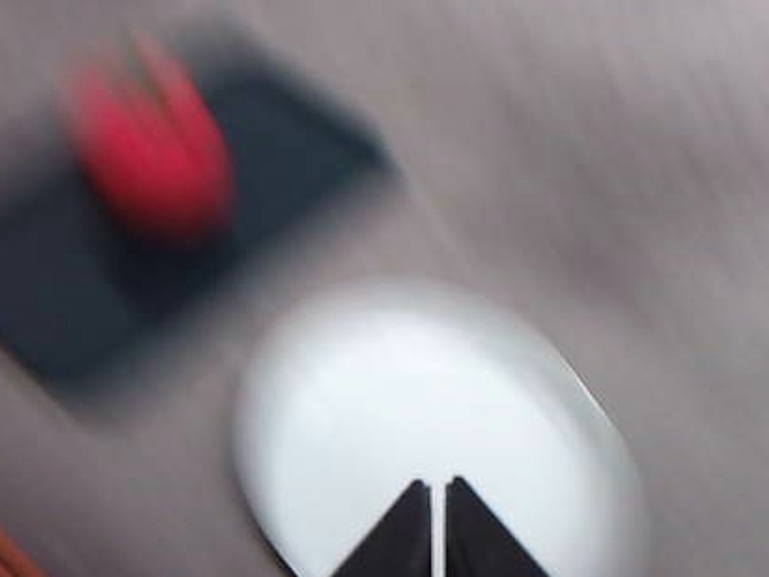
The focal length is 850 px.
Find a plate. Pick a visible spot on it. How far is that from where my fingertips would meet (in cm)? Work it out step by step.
Where the fingertips would meet: at (446, 503), depth ≈ 12.3 cm
Plate: at (445, 432), depth ≈ 45.1 cm
Forward = object depth - fingertip depth = 45.1 - 12.3 = 32.8 cm
Right of the fingertips ≈ 0.2 cm
Down from the fingertips ≈ 4.1 cm
Total distance = √(forward² + right² + down²) = √(32.8² + 0.2² + 4.1²) = 33.1 cm
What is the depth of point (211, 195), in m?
0.54
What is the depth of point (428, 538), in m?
0.10
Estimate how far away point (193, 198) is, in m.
0.51
